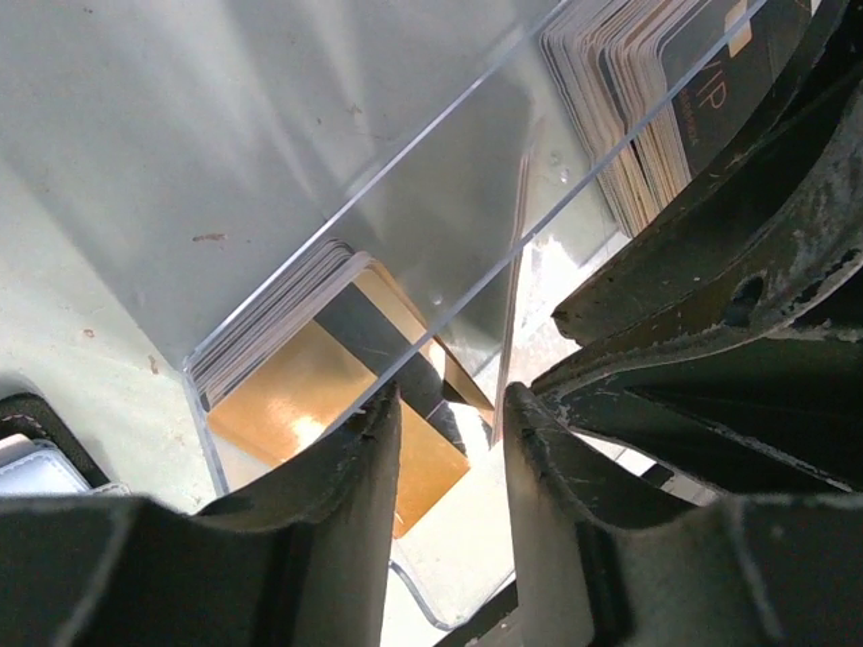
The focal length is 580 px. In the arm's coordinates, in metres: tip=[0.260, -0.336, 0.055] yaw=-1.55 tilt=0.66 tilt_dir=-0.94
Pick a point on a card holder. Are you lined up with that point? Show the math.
Card holder: at (20, 414)
Spot straight below the gripper: (419, 369)
Error right in the picture ≈ -0.092 m
Error up in the picture ≈ 0.006 m, after correcting for the viewing angle (in raw pixels, the point is below the landing spot)
Picture right, in the arm's axes = (cos(yaw), sin(yaw)) = (cos(-1.55), sin(-1.55)) = (0.021, -1.000)
Picture up, in the arm's axes = (-sin(yaw), cos(yaw)) = (1.000, 0.021)
Move = error right × picture right + error up × picture up = -0.092 × (0.021, -1.000) + 0.006 × (1.000, 0.021) = (0.004, 0.092) m
Goal = tip + move = (0.260, -0.336) + (0.004, 0.092) = (0.264, -0.244) m
Distance to move = √(0.004² + 0.092²) = 0.092 m
Lined up (within 0.02 m)? 0.092 ≥ 0.02, so no
